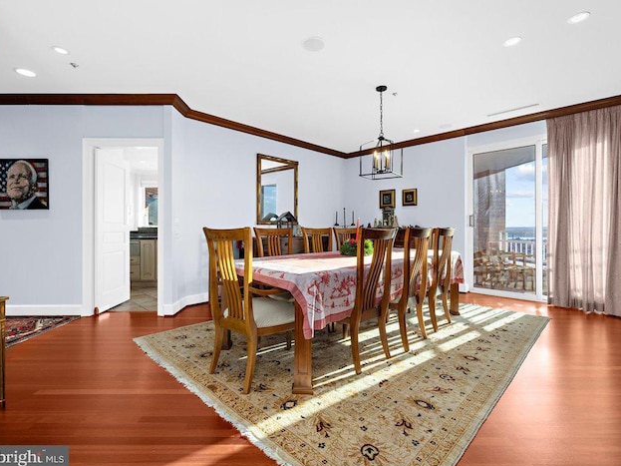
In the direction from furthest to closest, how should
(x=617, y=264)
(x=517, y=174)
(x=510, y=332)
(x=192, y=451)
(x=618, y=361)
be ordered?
(x=517, y=174) > (x=617, y=264) > (x=510, y=332) > (x=618, y=361) > (x=192, y=451)

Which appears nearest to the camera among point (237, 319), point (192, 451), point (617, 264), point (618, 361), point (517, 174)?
point (192, 451)

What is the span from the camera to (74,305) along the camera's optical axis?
3.65m

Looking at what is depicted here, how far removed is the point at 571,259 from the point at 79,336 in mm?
5474

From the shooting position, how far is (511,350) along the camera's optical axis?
8.53ft

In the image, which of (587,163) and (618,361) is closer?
(618,361)

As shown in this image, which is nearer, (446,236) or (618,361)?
(618,361)

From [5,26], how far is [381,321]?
3.55 metres

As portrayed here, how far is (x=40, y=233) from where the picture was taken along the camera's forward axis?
3626 mm

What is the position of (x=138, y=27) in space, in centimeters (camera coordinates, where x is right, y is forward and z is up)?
(-129, 238, 153)

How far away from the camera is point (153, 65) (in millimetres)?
2953

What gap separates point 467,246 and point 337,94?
3062 millimetres

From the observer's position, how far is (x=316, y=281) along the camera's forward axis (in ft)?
6.44

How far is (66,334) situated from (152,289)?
2410mm

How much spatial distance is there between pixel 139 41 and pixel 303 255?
2.24 meters

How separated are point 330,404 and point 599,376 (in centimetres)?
186

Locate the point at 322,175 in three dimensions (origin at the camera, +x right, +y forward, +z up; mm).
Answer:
(229, 6132, 1111)

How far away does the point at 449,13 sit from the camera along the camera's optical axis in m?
2.22

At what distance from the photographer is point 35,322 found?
3.35 meters

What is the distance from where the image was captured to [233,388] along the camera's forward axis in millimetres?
1972

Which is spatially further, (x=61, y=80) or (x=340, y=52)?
(x=61, y=80)

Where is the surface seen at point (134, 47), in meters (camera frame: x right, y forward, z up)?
(-1.47, 2.65, 1.54)

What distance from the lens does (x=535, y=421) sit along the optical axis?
1.65 meters
